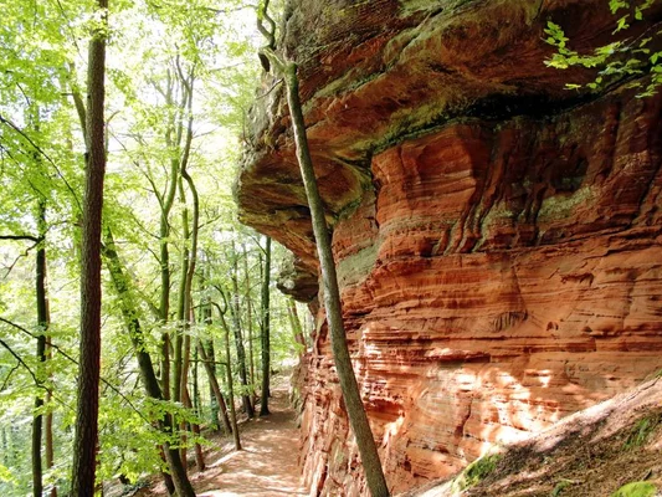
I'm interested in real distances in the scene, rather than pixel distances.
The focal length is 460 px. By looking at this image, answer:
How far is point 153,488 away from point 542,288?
17.7m

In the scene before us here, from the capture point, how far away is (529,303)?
7.81 m

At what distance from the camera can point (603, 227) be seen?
7336mm

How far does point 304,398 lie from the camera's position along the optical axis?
19.7 metres

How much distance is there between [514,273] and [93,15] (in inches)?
303

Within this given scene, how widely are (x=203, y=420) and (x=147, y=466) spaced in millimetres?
1468

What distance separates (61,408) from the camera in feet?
29.9

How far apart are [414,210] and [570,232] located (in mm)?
2872

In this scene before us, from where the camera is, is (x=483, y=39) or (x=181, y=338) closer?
(x=483, y=39)

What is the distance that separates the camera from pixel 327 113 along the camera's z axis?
9244 mm

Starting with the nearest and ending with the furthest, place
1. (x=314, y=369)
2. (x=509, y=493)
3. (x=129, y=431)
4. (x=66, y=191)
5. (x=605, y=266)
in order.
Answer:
(x=509, y=493)
(x=605, y=266)
(x=66, y=191)
(x=129, y=431)
(x=314, y=369)

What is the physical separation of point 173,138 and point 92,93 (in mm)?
9413

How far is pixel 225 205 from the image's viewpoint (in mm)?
19447

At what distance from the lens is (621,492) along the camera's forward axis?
3.23 meters

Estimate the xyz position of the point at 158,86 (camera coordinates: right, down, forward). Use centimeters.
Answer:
(-612, -575, 1616)

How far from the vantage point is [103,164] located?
7.09 metres

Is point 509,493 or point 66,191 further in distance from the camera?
point 66,191

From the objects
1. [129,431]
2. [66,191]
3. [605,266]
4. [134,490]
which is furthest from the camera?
[134,490]

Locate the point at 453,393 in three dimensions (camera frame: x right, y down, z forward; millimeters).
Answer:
(2103, 2479, 7968)

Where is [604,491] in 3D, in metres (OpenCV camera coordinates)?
(2.12, 1.88, 3.64)

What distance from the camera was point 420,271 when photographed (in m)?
9.05

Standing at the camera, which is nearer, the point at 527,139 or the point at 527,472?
the point at 527,472

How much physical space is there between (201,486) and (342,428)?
24.6 feet
